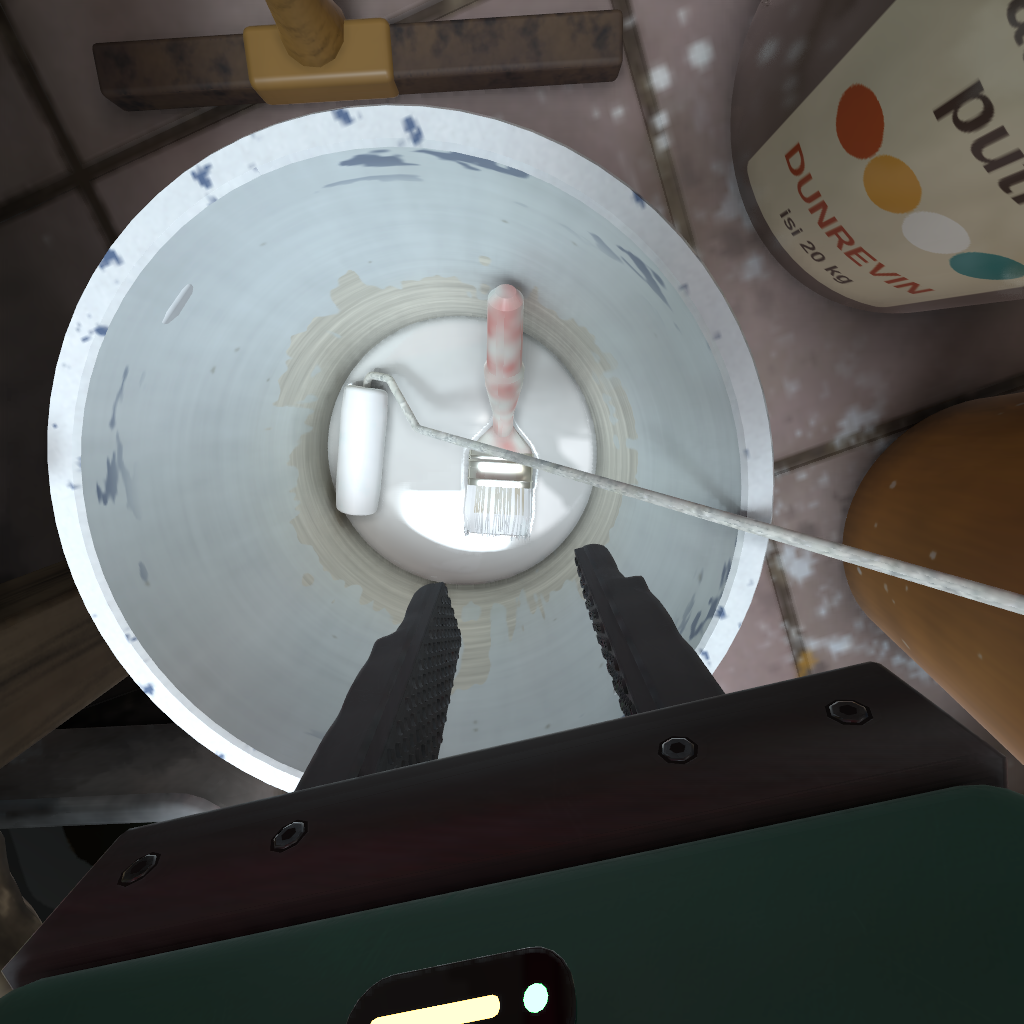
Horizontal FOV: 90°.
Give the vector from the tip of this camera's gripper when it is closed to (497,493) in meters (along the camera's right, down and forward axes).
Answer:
(-0.013, -0.045, 0.227)

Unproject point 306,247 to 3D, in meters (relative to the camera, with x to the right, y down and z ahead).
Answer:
(-0.097, -0.125, 0.241)

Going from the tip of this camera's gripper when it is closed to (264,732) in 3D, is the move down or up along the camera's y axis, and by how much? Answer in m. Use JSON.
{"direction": "down", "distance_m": 0.079}

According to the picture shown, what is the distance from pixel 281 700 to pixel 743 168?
0.457m

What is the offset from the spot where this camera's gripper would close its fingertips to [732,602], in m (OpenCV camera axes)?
(0.094, 0.009, 0.038)

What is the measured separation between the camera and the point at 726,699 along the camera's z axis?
0.226 ft

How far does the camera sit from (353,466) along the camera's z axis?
39.3 centimetres

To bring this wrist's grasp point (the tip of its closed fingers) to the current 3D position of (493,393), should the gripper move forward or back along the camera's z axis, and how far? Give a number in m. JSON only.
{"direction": "forward", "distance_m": 0.170}

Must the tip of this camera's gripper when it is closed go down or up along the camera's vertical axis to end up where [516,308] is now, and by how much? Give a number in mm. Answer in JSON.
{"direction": "up", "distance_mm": 147}

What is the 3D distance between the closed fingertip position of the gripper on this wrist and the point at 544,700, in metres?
0.131

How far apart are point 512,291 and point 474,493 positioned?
0.545ft

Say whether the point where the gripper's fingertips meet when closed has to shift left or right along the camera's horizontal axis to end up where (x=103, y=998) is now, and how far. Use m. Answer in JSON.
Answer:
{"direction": "left", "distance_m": 0.041}

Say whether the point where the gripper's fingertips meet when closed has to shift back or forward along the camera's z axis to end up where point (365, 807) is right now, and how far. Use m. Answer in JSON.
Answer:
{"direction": "back", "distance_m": 0.117}

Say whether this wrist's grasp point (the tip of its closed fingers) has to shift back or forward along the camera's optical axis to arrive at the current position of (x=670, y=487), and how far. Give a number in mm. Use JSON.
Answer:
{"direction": "forward", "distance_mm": 96}

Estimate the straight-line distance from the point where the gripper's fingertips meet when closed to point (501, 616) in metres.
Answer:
0.207

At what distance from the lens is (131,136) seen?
0.377m

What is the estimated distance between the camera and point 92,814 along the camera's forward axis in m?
0.348

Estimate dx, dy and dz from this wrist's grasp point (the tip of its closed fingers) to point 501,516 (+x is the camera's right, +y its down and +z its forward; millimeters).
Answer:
(-10, -26, 230)

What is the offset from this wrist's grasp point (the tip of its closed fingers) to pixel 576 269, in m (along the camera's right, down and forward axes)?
(0.029, -0.145, 0.059)
